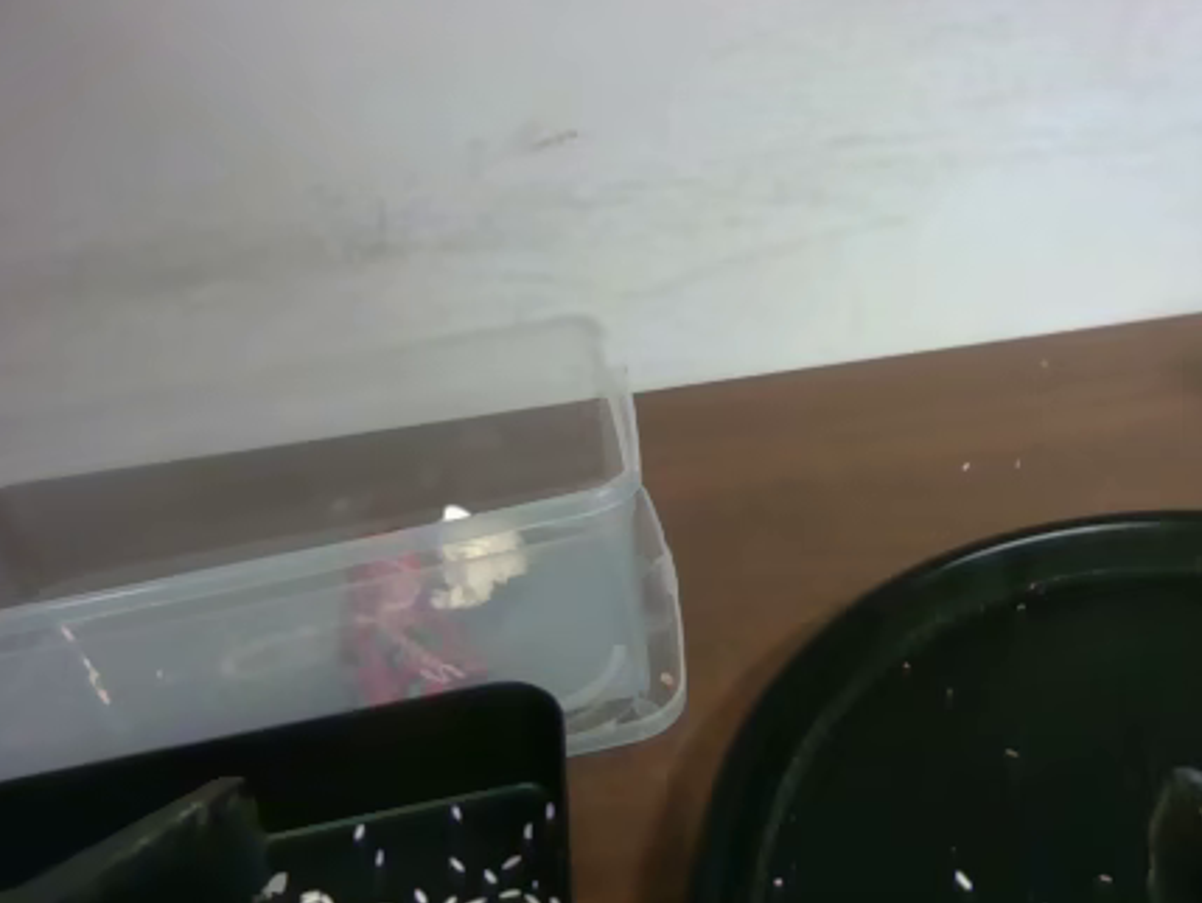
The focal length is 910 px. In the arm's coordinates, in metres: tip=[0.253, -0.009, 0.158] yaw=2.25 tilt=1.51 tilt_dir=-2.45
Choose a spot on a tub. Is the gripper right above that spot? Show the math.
Tub: pixel (236, 601)
Going straight down, the gripper lands: below the image
Offset right in the image: about -0.160 m
Offset up in the image: about 0.165 m
Image right, in the arm's axes = (cos(yaw), sin(yaw)) = (cos(2.25), sin(2.25)) = (-0.628, 0.778)
Image up, in the arm's axes = (-sin(yaw), cos(yaw)) = (-0.778, -0.628)
Move = offset right * image right + offset up * image up = -0.160 * (-0.628, 0.778) + 0.165 * (-0.778, -0.628) = (-0.028, -0.228) m
New position = tip + move = (0.253, -0.009) + (-0.028, -0.228) = (0.225, -0.237) m
Length of the move = sqrt((-0.028)^2 + (-0.228)^2) = 0.230 m
Lined up (within 0.02 m)? 0.230 >= 0.02, so no
